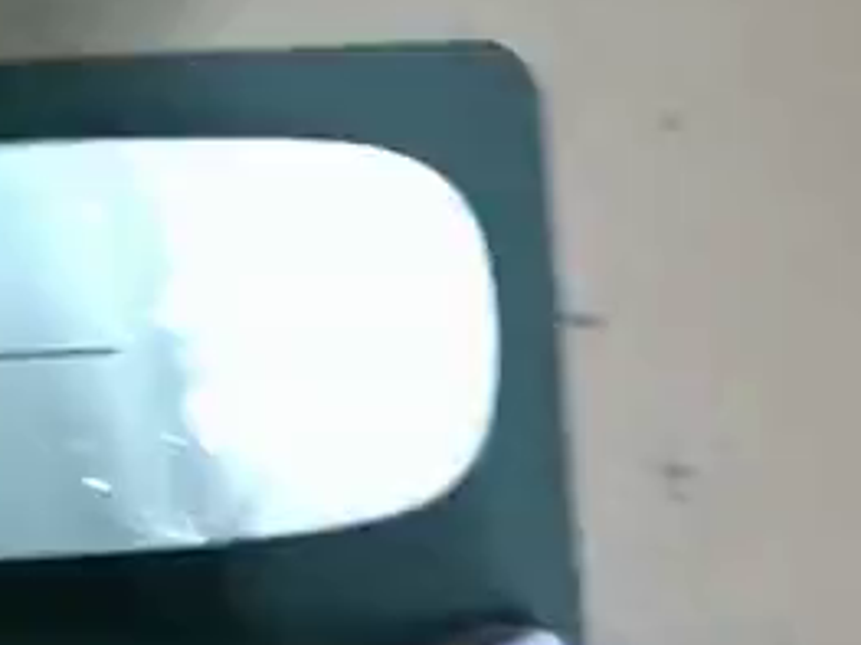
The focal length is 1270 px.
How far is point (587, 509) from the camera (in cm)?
22.3
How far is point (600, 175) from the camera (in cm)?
21.6
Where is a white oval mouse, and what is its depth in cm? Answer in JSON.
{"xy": [31, 351], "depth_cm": 17.3}
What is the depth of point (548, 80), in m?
0.211
